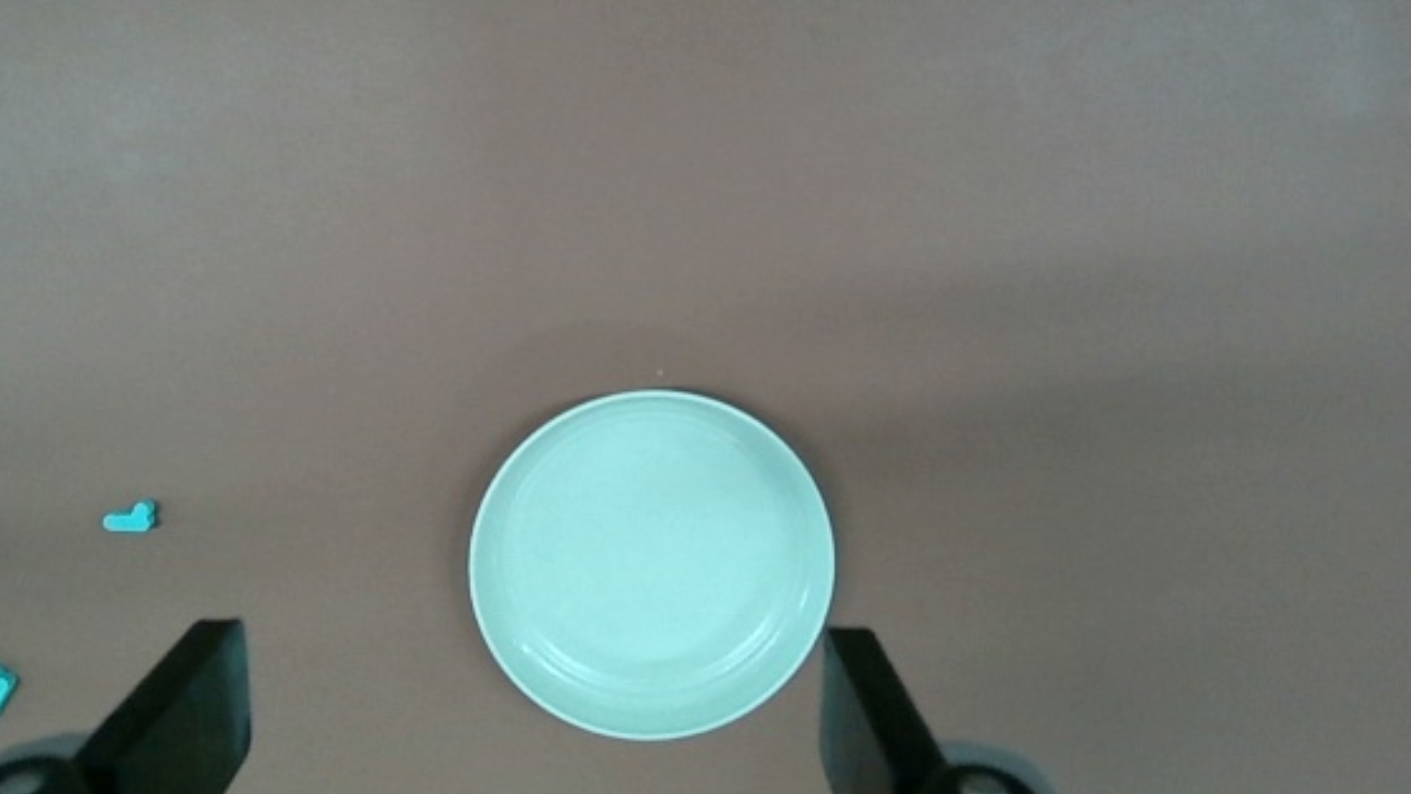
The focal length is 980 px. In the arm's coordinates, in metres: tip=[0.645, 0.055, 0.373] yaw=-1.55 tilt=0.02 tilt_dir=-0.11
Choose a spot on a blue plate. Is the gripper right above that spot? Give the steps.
Blue plate: at (648, 565)
Where the gripper would land: (579, 337)
Offset right in the picture: about 0.037 m
Offset up in the picture: about -0.130 m
Picture right, in the arm's axes = (cos(yaw), sin(yaw)) = (cos(-1.55), sin(-1.55)) = (0.021, -1.000)
Picture up, in the arm's axes = (-sin(yaw), cos(yaw)) = (1.000, 0.021)
Move = offset right * picture right + offset up * picture up = 0.037 * (0.021, -1.000) + (-0.130) * (1.000, 0.021) = (-0.129, -0.040) m
New position = tip + move = (0.645, 0.055) + (-0.129, -0.040) = (0.516, 0.015) m
Distance to move = sqrt((-0.129)^2 + (-0.040)^2) = 0.135 m
Lined up (within 0.02 m)? 0.135 >= 0.02, so no
